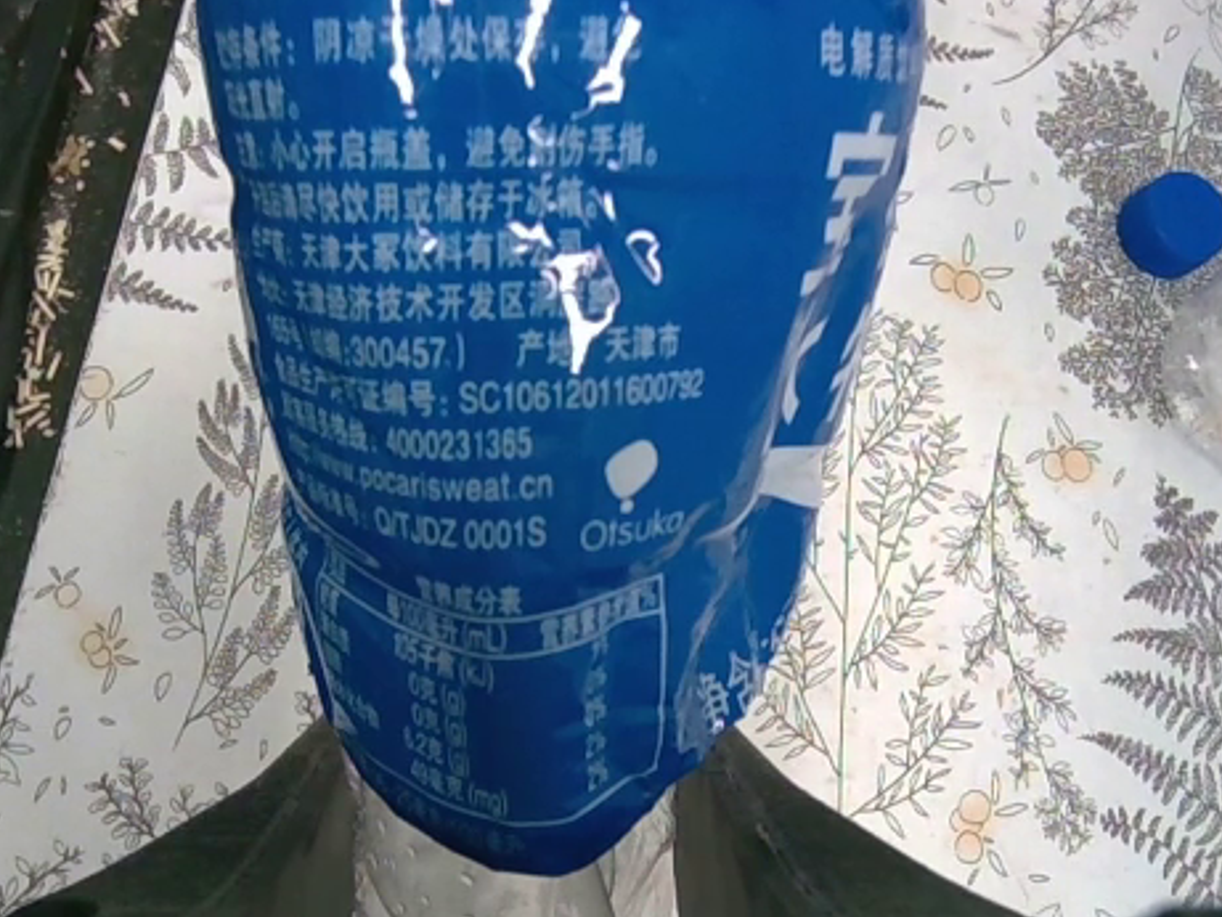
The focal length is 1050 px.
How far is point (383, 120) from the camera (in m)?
0.06
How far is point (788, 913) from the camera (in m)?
0.08
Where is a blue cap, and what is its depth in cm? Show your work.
Position in the image: (1175, 221)
Endpoints: (1152, 181), (1196, 268)
Span in the image = √((1196 − 1152)² + (268 − 181)²) = 97 px
True span ≈ 2.9 cm
Depth = focal length × true span / span in the image = 1050 × 2.9 / 97 = 31.4 cm
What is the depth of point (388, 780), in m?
0.08
